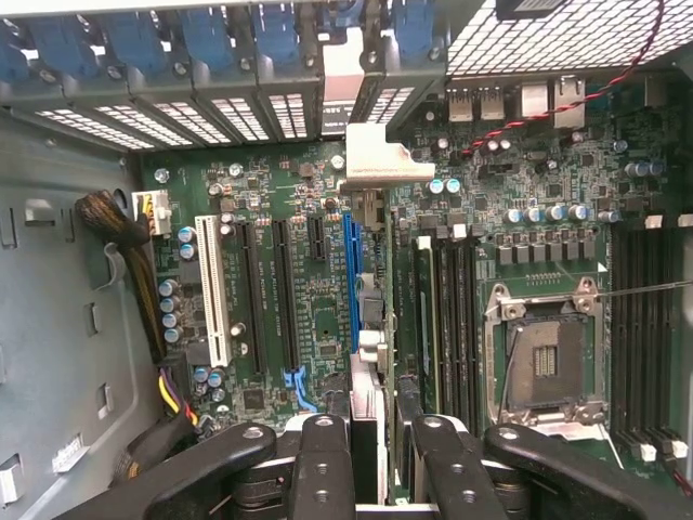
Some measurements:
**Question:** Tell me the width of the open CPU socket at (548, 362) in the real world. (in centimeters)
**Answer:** 7.6 centimeters

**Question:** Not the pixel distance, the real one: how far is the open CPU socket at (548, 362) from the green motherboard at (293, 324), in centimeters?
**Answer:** 16.0 centimeters

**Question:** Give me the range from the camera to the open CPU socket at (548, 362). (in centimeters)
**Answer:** 26.5 centimeters

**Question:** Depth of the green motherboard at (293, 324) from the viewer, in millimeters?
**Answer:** 250 millimeters

